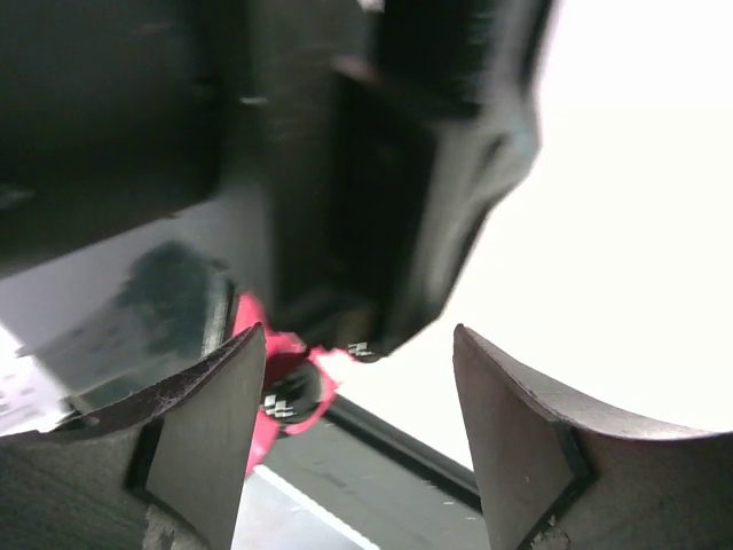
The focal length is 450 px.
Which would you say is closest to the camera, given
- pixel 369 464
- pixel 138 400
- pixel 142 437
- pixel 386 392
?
pixel 142 437

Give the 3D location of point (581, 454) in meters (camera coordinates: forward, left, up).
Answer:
(0.064, -0.031, -0.026)

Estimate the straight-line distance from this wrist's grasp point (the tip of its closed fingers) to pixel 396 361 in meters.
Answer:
0.21

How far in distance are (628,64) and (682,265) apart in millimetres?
106

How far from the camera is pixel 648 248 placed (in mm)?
238

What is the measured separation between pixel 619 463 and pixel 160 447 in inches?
2.66

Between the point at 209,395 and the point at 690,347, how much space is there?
259 millimetres

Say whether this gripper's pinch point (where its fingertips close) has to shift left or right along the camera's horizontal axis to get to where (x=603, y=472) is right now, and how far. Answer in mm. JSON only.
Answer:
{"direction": "right", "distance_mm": 33}

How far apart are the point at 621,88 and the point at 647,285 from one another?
0.10 metres

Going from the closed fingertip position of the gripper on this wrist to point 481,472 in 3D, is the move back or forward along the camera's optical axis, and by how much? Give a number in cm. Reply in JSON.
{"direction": "back", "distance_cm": 3.1}

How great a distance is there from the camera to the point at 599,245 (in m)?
0.25

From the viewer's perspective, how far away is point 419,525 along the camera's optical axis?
0.40m

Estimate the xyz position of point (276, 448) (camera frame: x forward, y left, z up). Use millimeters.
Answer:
(470, 92, -182)

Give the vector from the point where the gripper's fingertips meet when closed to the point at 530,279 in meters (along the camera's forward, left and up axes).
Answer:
(0.128, -0.105, 0.019)

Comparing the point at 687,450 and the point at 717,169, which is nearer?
the point at 687,450

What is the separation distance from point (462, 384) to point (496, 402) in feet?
0.12

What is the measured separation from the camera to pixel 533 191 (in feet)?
0.85

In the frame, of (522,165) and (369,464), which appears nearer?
(522,165)

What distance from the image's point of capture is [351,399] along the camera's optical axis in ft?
1.29

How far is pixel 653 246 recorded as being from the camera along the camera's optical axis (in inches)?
9.33

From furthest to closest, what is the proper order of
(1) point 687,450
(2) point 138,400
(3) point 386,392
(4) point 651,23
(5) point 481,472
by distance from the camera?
1. (3) point 386,392
2. (4) point 651,23
3. (5) point 481,472
4. (2) point 138,400
5. (1) point 687,450

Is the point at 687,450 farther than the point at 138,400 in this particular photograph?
No

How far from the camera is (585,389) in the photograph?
282 mm

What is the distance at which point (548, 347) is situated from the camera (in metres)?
0.29

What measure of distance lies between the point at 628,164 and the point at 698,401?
0.460 feet

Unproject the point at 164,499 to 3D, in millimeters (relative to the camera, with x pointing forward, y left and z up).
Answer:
(75, 34, -38)

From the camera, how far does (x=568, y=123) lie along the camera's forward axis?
0.24 meters
